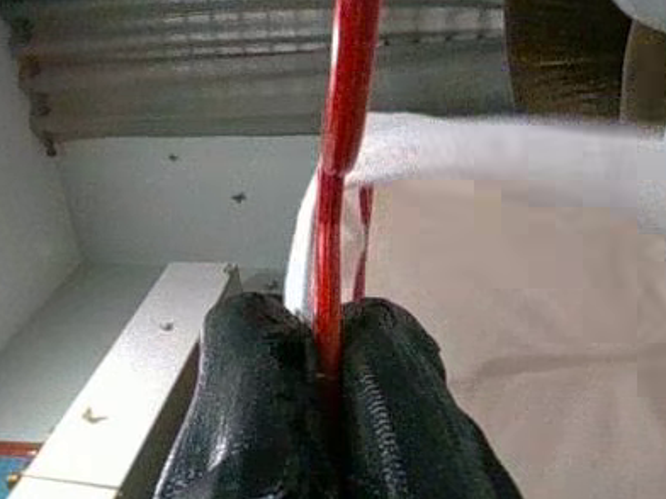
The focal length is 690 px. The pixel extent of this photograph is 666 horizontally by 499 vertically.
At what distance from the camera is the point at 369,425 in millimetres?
68

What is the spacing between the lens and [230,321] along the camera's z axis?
0.08 m

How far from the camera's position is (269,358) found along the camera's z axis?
0.07m

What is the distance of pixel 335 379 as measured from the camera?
0.08 metres

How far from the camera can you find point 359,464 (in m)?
0.07

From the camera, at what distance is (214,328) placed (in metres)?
0.08

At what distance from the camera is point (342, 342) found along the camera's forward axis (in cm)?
8.1

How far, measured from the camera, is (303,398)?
0.227ft

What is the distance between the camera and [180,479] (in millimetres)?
63
